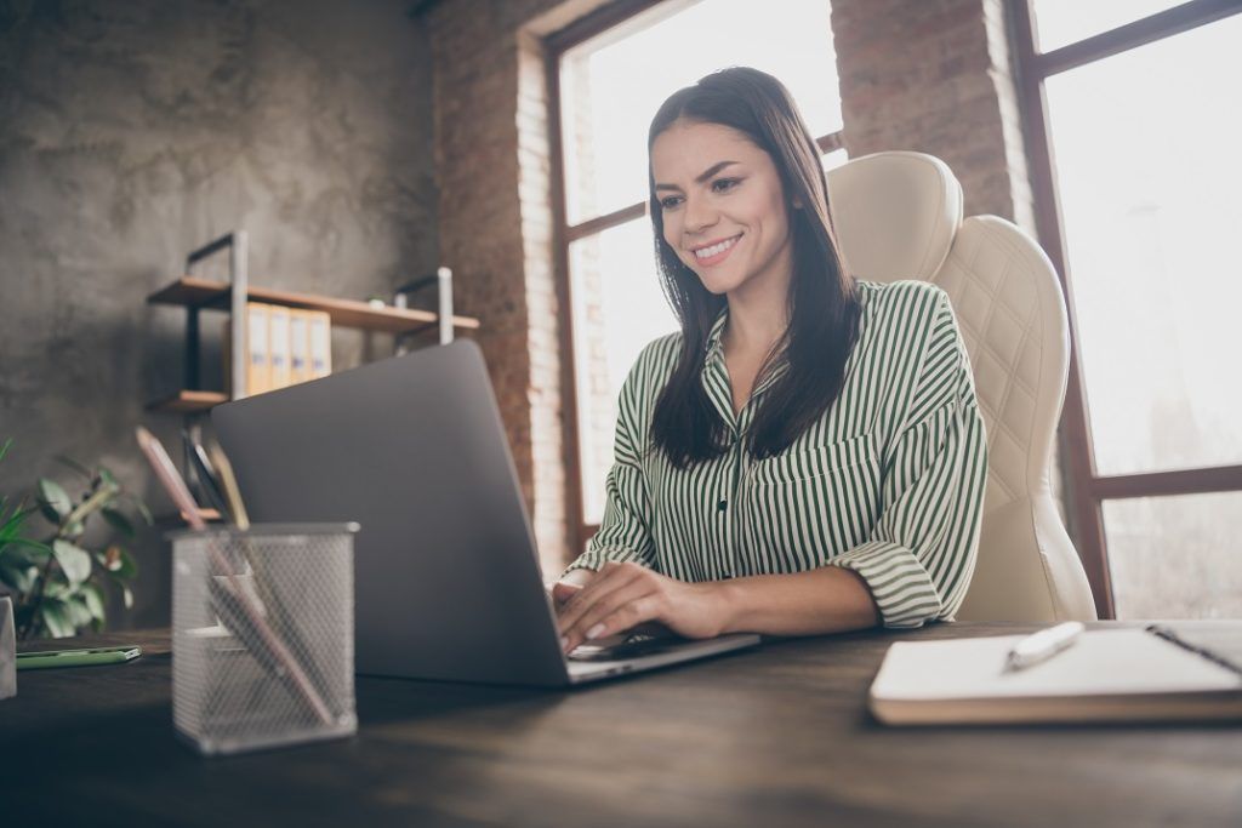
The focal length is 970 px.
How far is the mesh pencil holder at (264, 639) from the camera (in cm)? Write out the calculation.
Opposite edges: (263, 524), (263, 749)
Physical size ≈ 12.4 cm
Apparent size = 749 - 524 = 225 px
Depth = focal length × physical size / apparent size = 970 × 12.4 / 225 = 53.5 cm
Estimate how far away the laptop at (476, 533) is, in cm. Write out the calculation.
Opposite edges: (212, 417), (758, 640)
Physical size ≈ 40.5 cm
Apparent size = √((758 - 212)² + (640 - 417)²) = 590 px
Depth = focal length × physical size / apparent size = 970 × 40.5 / 590 = 66.6 cm
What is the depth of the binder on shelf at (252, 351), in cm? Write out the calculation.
Opposite edges: (249, 302), (250, 395)
Physical size ≈ 33.8 cm
Apparent size = √((250 - 249)² + (395 - 302)²) = 93 px
Depth = focal length × physical size / apparent size = 970 × 33.8 / 93 = 352.5 cm
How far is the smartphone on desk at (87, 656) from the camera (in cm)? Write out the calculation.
Opposite edges: (16, 662), (142, 654)
Physical size ≈ 13.0 cm
Apparent size = √((142 - 16)² + (662 - 654)²) = 126 px
Depth = focal length × physical size / apparent size = 970 × 13.0 / 126 = 100.1 cm
